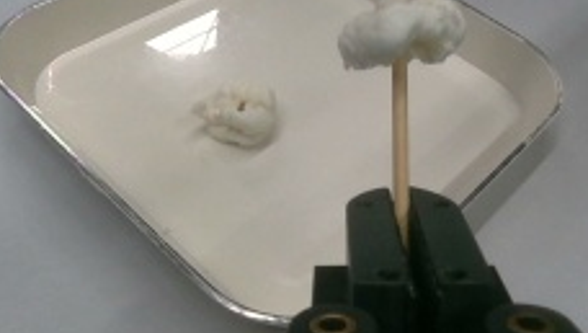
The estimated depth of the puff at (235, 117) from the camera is 179 millimetres.
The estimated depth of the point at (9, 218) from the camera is 165 millimetres.
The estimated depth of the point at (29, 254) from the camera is 158 millimetres.
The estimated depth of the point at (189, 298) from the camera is 152 millimetres.
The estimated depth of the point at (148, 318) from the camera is 148 millimetres.
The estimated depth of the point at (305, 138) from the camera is 190 millimetres.
